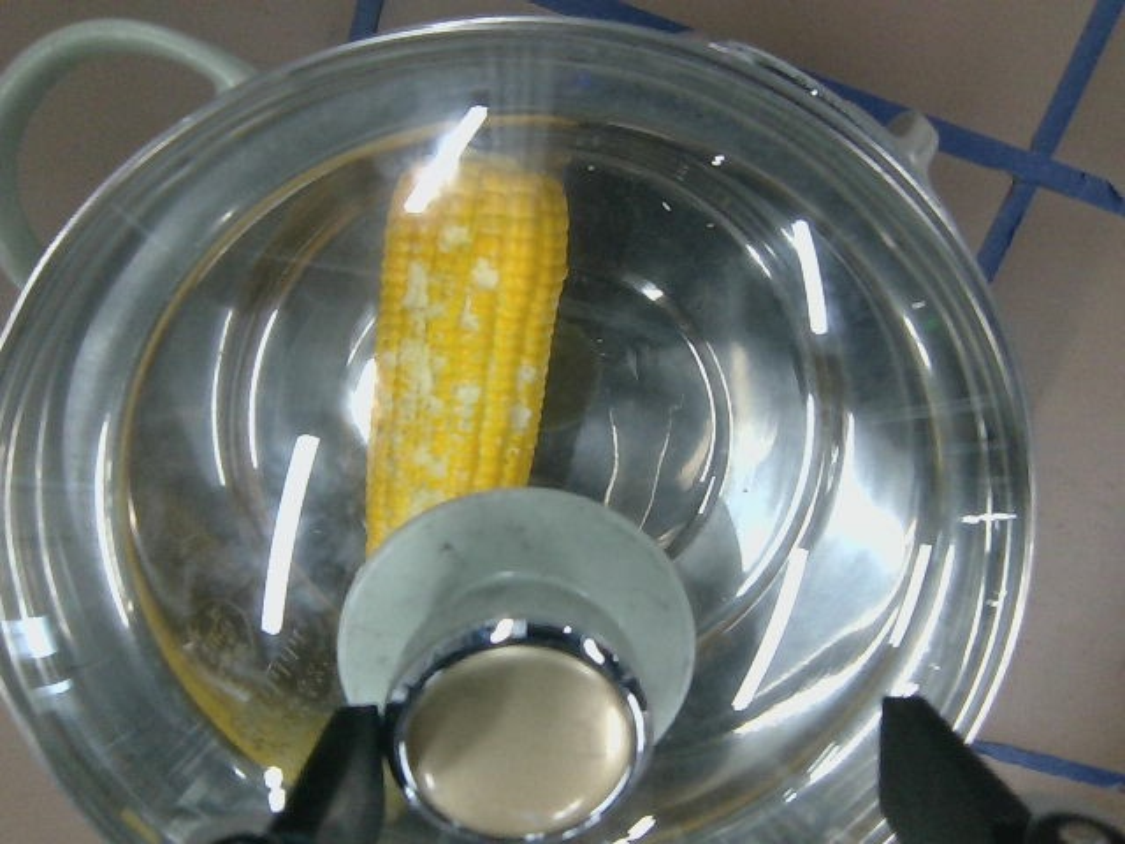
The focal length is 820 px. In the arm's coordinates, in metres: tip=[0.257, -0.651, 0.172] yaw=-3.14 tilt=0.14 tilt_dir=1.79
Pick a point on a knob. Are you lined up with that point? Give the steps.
Knob: at (517, 737)
Spot straight below the gripper: (626, 716)
Gap right in the picture ≈ -0.020 m
Gap up in the picture ≈ 0.011 m, after correcting for the viewing angle (in raw pixels, the point is below the landing spot)
Picture right, in the arm's axes = (cos(yaw), sin(yaw)) = (cos(-3.14), sin(-3.14)) = (-1.000, -0.002)
Picture up, in the arm's axes = (-sin(yaw), cos(yaw)) = (0.002, -1.000)
Move = gap right * picture right + gap up * picture up = -0.020 * (-1.000, -0.002) + 0.011 * (0.002, -1.000) = (0.020, -0.011) m
New position = tip + move = (0.257, -0.651) + (0.020, -0.011) = (0.277, -0.662) m
Distance to move = sqrt(0.020^2 + (-0.011)^2) = 0.023 m
Lined up (within 0.02 m)? 0.023 >= 0.02, so no
